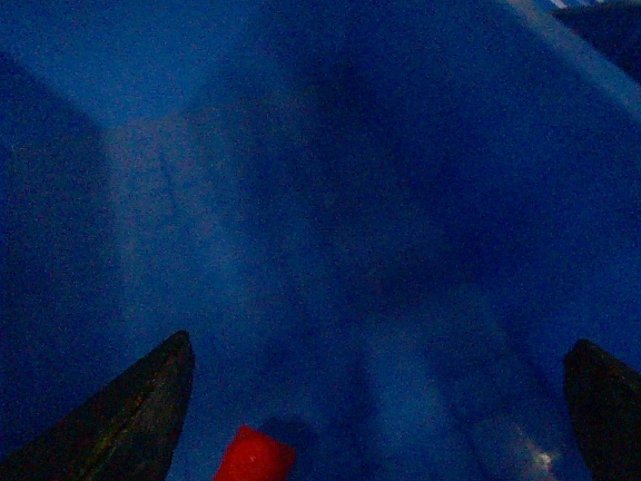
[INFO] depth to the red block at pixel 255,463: 20.1 centimeters.
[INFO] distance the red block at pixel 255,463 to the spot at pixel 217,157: 26.5 centimeters.
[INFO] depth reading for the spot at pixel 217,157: 39.2 centimeters.
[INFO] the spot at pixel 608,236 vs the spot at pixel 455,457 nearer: The spot at pixel 608,236.
